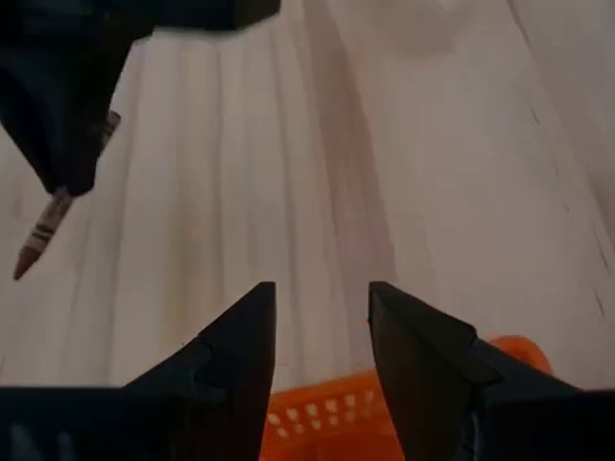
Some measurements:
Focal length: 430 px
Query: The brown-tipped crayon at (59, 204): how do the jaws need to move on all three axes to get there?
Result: 11.3 cm to the left, then 0.2 cm up, then 8.3 cm forward
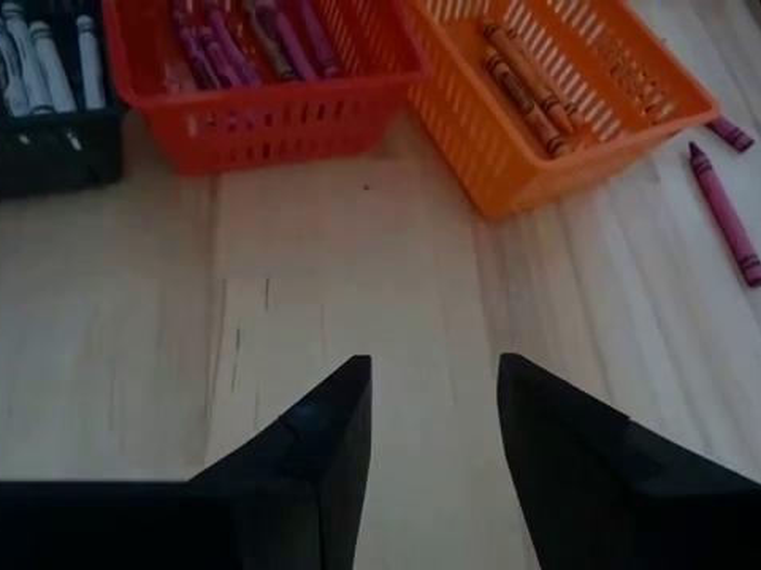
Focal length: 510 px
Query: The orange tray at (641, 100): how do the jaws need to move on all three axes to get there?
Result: 11.6 cm to the right, then 5.4 cm up, then 17.7 cm forward
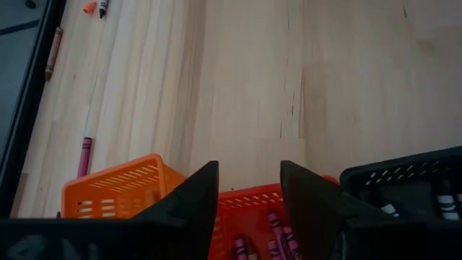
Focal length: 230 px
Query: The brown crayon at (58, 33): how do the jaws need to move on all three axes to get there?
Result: 29.2 cm to the left, then 7.7 cm up, then 30.9 cm forward
